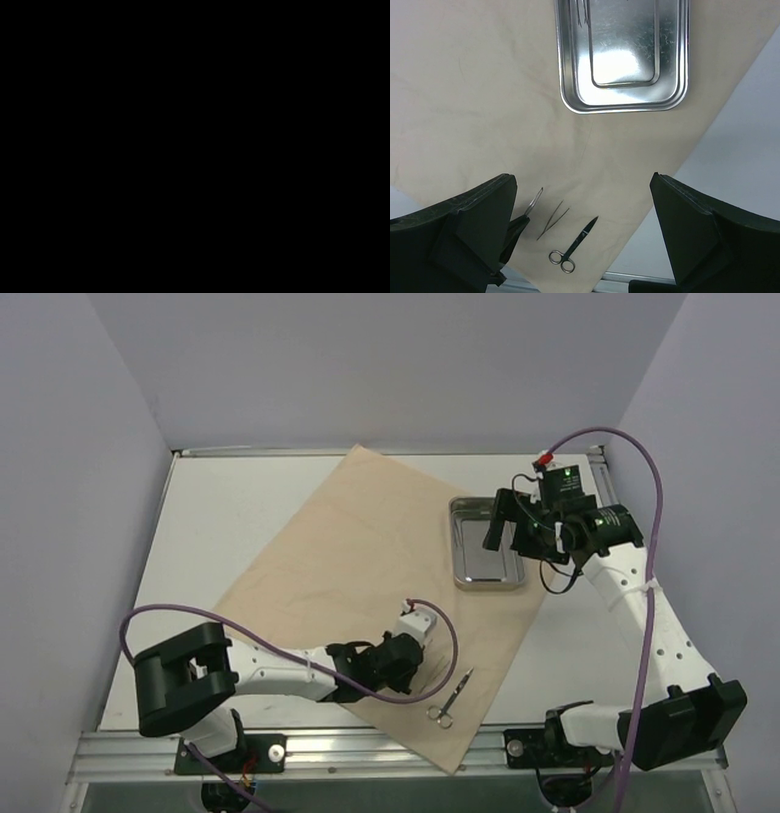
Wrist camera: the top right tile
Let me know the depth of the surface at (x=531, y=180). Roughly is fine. 0.41 metres
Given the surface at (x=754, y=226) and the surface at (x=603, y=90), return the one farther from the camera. the surface at (x=603, y=90)
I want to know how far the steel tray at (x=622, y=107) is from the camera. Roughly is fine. 0.34 metres
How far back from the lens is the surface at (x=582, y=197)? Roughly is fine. 0.39 metres
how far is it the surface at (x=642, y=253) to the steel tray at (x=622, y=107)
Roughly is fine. 0.24 metres
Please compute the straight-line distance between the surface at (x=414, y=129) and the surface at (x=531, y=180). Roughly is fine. 0.26 metres
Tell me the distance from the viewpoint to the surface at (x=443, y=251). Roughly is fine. 0.07 metres
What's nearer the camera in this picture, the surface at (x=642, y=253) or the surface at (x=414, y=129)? the surface at (x=642, y=253)
